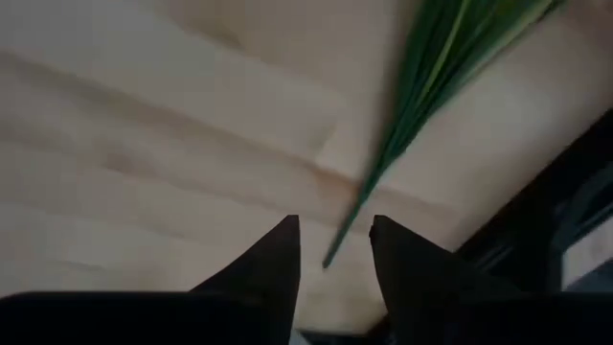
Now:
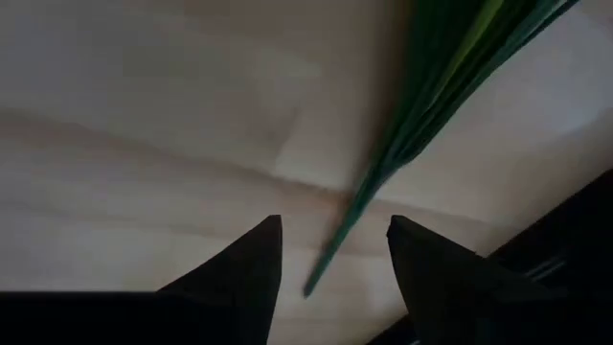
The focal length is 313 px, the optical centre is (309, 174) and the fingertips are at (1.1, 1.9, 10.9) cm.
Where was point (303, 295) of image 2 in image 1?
[322, 268]
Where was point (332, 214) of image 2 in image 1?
[348, 198]
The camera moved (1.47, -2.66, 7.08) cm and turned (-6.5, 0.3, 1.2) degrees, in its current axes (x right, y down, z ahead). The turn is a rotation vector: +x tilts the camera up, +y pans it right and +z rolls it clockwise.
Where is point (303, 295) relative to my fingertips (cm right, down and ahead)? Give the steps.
Match in image 1: (322, 268)
Lens distortion: small
Without the rotation = (322, 268) rotated by (6.5, -0.3, -1.2) degrees = (322, 230)
Disparity in y = 230 - 295 = -65 px
Pixels from centre = 230 - 174 = 56 px
Depth = (focal length * move down - pixels from centre * move ahead) / disparity = (313 * (-2.66) - 56 * 7.08) / (-65) = (-832.58 - 396.48) / (-65) = -1229.06 / (-65) = 18.9 cm
Right of the camera = (x - centre x) * depth / focal length = (303 - 309) * 18.9 / 313 = -0.4 cm
Down from the camera = (y - centre y) * depth / focal length = (295 - 174) * 18.9 / 313 = 7.3 cm
From the fingertips = (right, down, depth) - fingertips = (-0.4, 7.3, 18.9) - (1.1, 1.9, 10.9) = (-1.5, 5.4, 8.0) cm
Between the fingers? no
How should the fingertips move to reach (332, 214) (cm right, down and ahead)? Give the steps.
Match in image 1: (348, 198)
Lens distortion: small
Without the rotation = (348, 198) rotated by (6.5, -0.3, -1.2) degrees = (346, 162)
Disparity in y = 162 - 214 = -52 px
Pixels from centre = 162 - 174 = -12 px
Depth = (focal length * move down - pixels from centre * move ahead) / disparity = (313 * (-2.66) - (-12) * 7.08) / (-52) = (-832.58 - (-84.96)) / (-52) = -747.62 / (-52) = 14.4 cm
Right of the camera = (x - centre x) * depth / focal length = (332 - 309) * 14.4 / 313 = 1.1 cm
Down from the camera = (y - centre y) * depth / focal length = (214 - 174) * 14.4 / 313 = 1.8 cm
From the fingertips = (right, down, depth) - fingertips = (1.1, 1.8, 14.4) - (1.1, 1.9, 10.9) = (0.0, -0.1, 3.5) cm
Between the fingers? no
